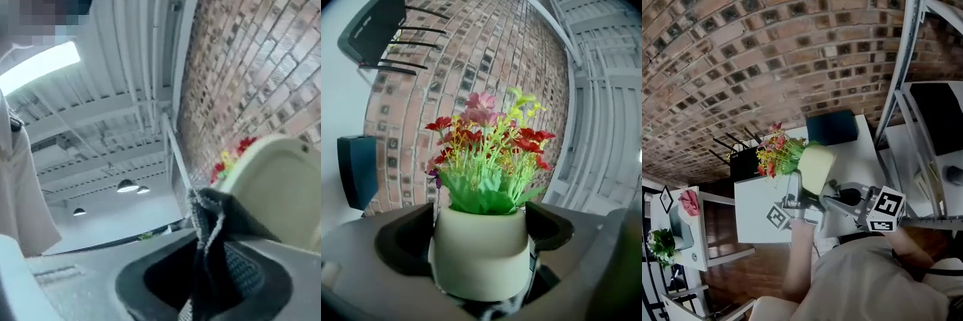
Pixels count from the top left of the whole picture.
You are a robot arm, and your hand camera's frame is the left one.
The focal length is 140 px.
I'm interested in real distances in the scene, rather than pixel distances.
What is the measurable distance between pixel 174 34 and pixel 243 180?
2077 mm

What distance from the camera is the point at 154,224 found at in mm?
4659

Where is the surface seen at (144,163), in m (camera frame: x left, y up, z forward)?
(0.532, -0.106, 4.747)

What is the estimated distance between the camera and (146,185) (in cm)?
505.8

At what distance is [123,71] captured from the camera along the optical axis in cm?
185.9

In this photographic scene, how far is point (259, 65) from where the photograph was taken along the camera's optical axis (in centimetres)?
39.6

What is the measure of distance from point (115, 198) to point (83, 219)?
1.417 m

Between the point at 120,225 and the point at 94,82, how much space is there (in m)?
4.290

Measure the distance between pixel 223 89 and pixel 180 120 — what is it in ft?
4.012

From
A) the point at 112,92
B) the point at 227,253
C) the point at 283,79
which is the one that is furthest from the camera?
the point at 112,92

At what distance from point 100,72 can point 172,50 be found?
100.7 centimetres

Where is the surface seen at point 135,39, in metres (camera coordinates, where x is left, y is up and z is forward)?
(0.385, 1.377, 1.406)

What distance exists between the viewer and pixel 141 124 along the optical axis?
241.7 centimetres

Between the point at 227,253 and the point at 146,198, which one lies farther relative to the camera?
the point at 146,198

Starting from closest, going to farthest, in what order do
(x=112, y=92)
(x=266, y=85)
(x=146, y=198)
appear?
(x=266, y=85), (x=112, y=92), (x=146, y=198)

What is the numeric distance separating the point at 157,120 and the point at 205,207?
2.455m

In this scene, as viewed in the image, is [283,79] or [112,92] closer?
[283,79]

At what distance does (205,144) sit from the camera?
3.988 feet

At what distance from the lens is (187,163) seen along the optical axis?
213.0cm

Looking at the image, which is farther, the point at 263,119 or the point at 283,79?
the point at 263,119

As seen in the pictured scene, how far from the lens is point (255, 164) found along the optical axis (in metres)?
0.087

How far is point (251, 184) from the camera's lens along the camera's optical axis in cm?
9.0

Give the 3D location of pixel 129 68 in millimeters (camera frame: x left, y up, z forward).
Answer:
(370, 951, 1393)
